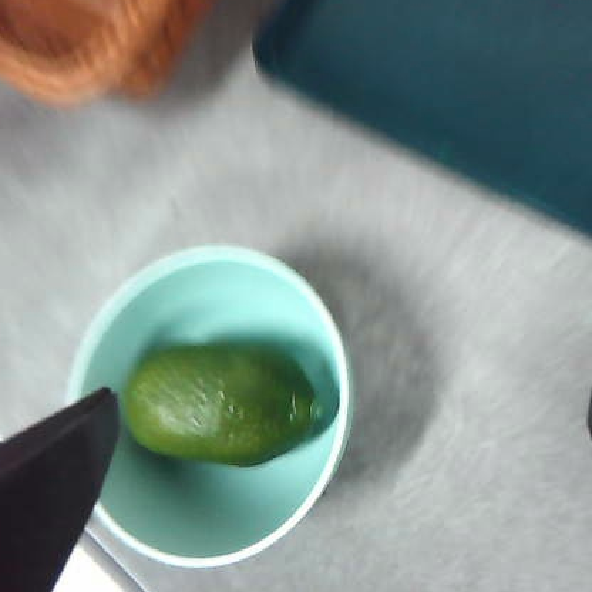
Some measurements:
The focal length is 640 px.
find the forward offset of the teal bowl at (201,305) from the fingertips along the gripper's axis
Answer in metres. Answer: The teal bowl at (201,305) is 0.158 metres ahead.
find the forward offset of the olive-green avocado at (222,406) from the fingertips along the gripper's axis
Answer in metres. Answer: The olive-green avocado at (222,406) is 0.107 metres ahead.
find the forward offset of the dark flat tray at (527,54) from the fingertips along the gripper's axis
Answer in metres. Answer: The dark flat tray at (527,54) is 0.209 metres ahead.
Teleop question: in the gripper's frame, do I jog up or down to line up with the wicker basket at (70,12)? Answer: In the tool frame, the vertical direction toward the wicker basket at (70,12) is up.
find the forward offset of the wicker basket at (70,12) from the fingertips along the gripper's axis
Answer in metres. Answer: The wicker basket at (70,12) is 0.313 metres ahead.
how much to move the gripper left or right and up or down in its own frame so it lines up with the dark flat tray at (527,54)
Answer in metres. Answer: To center the dark flat tray at (527,54) on the tool axis, the gripper moves 0.081 metres to the right and 0.050 metres up.
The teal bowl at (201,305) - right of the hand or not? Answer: no
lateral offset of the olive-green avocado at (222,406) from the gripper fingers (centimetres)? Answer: Best guess: 5.1 centimetres to the left.
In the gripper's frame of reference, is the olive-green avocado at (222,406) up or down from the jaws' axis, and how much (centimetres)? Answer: For the arm to point straight at the olive-green avocado at (222,406), its up/down shift in gripper coordinates is 7.3 centimetres down.
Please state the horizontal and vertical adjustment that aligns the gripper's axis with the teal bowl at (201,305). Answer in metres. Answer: The in-plane displacement from the gripper axis to the teal bowl at (201,305) amounts to 0.069 metres to the left and 0.055 metres down.
